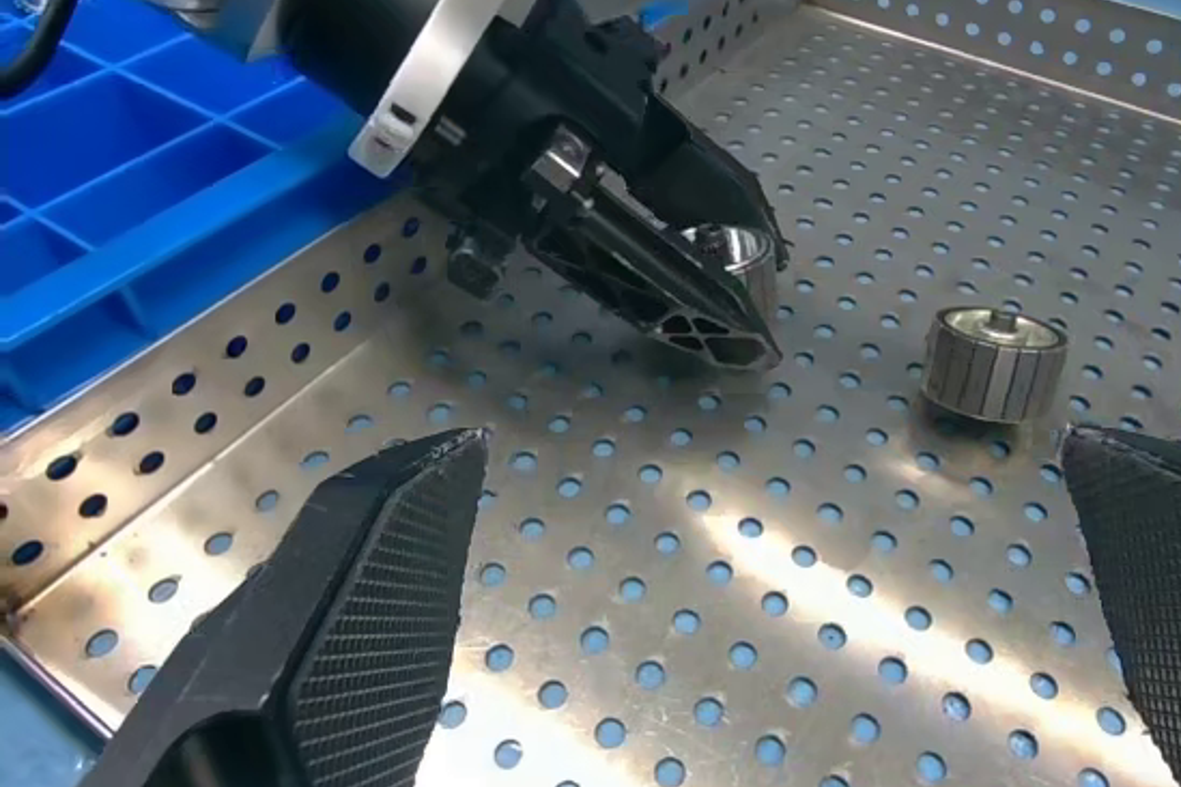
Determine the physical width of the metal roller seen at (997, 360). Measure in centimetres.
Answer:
3.6 centimetres
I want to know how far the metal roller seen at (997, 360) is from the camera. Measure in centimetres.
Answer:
23.0 centimetres
